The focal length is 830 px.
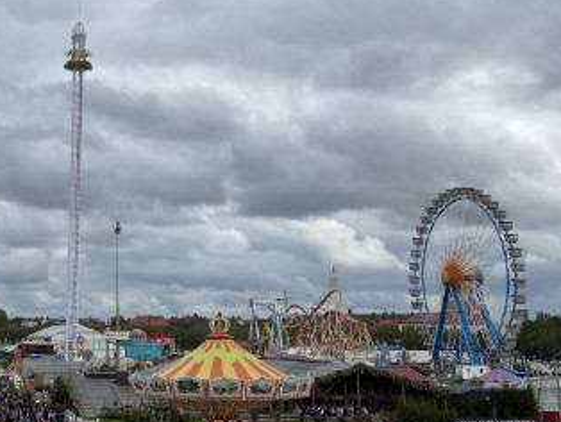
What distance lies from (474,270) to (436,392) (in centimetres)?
1352

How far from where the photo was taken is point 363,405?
4813 centimetres

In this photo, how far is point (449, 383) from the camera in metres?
50.3

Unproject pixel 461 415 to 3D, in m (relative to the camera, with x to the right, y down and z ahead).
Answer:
(8.95, 10.26, 44.71)

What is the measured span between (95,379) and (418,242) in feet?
82.8

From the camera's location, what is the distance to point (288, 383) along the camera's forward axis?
3060 centimetres

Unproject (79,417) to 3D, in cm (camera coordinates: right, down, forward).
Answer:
(-961, 984, 3959)

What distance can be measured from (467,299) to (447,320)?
2522 millimetres

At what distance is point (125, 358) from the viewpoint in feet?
248

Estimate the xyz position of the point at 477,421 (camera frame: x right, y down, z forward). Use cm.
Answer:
(925, 998, 4252)

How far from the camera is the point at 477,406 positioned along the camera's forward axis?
45322mm

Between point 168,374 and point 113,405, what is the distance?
733 inches

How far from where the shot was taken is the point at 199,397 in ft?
95.7

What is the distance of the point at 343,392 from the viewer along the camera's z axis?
1936 inches

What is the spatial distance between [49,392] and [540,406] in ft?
101

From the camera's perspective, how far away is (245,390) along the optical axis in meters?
29.2

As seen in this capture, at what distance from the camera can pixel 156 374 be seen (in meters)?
30.5
